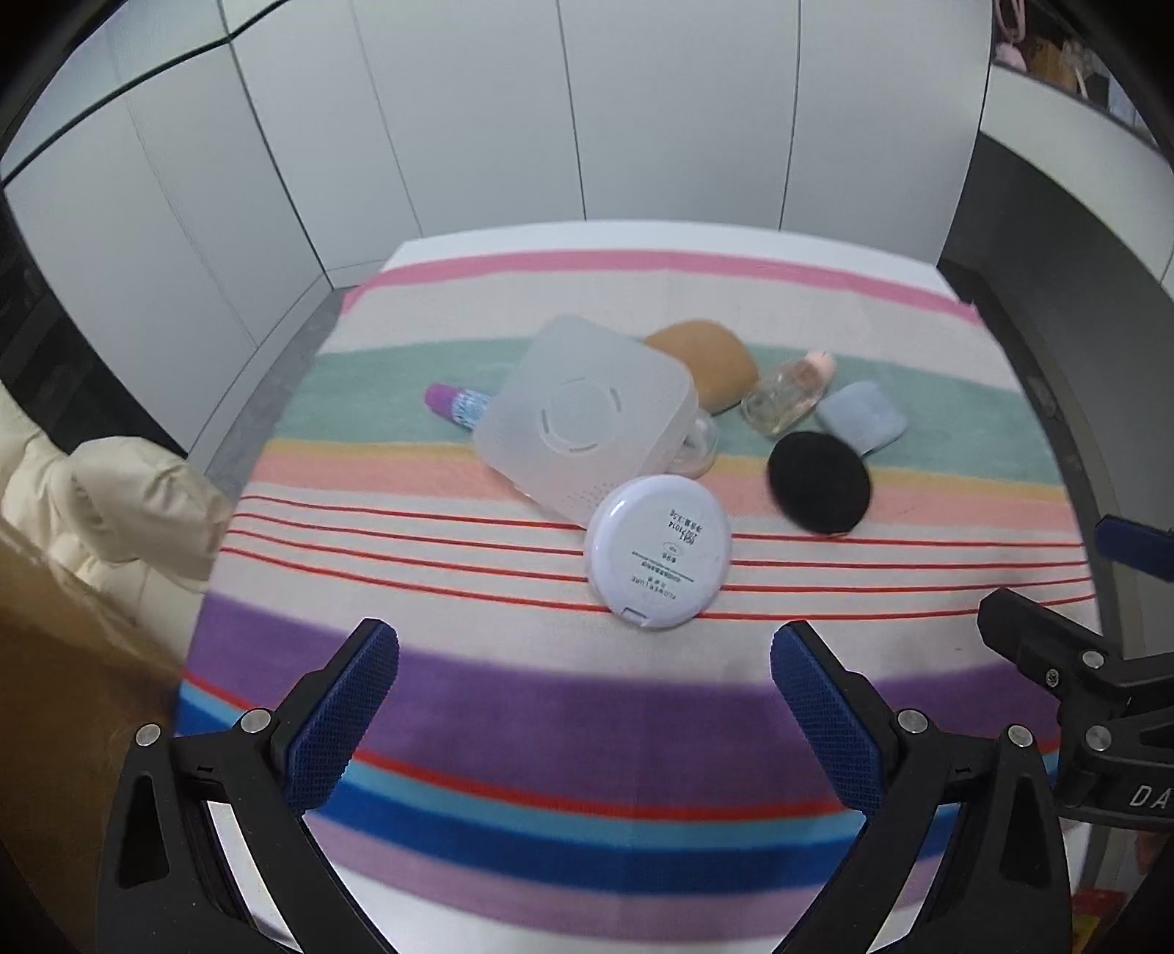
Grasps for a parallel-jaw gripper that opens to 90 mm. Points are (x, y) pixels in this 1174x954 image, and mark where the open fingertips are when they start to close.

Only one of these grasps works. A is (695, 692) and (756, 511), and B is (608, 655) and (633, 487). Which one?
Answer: B

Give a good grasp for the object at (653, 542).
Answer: [[544, 582], [768, 582]]

